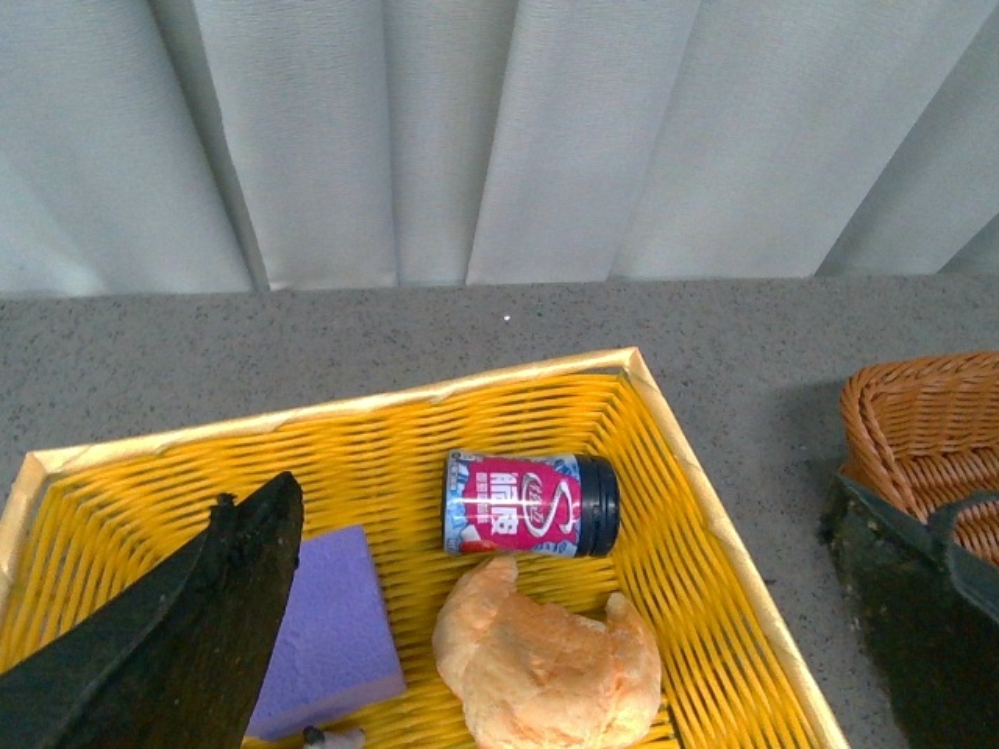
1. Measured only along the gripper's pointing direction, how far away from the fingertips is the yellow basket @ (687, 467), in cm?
Approximately 14.8 cm.
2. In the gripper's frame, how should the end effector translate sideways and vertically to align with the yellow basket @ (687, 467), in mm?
It's 76 mm right and 109 mm down in the gripper's frame.
